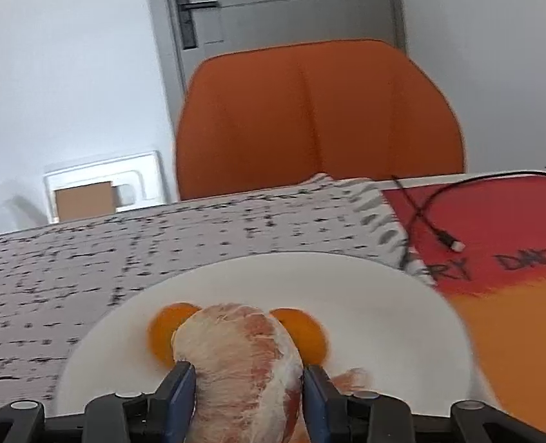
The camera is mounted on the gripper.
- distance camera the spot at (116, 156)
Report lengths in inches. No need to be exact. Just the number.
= 69
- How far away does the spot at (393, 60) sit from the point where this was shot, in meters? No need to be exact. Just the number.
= 0.81
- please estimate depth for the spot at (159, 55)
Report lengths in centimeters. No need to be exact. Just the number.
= 162
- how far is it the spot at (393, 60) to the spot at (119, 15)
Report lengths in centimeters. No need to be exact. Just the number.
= 116
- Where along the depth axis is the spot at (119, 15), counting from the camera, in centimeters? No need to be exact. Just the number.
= 156
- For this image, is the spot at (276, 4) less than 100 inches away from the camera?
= yes
